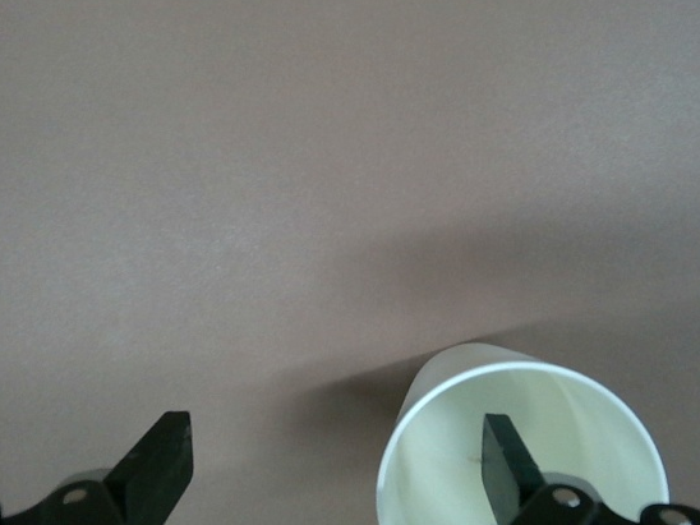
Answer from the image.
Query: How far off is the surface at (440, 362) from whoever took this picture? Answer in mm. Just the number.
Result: 189
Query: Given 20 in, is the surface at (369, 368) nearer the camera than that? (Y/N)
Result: Y
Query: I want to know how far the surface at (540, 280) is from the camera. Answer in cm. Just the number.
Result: 21.2
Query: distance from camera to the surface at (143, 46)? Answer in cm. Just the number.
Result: 22.0
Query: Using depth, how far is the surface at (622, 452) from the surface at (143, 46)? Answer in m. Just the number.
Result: 0.245
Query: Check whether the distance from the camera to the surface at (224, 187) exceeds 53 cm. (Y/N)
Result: N
